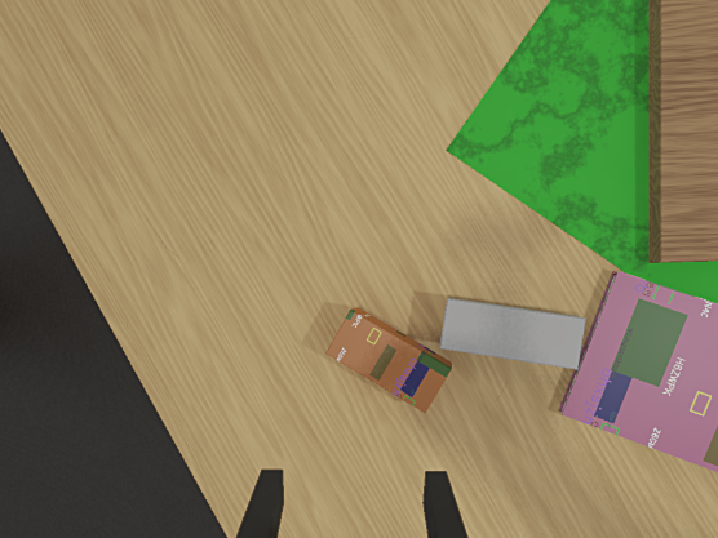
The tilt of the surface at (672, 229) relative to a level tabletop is 0°.
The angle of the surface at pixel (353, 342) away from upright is 90°.
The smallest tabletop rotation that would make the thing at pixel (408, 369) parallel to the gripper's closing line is 29°.
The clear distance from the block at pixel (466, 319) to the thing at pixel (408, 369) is 0.9 cm.
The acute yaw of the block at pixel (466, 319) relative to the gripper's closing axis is 7°.
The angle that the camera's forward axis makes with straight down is 10°.
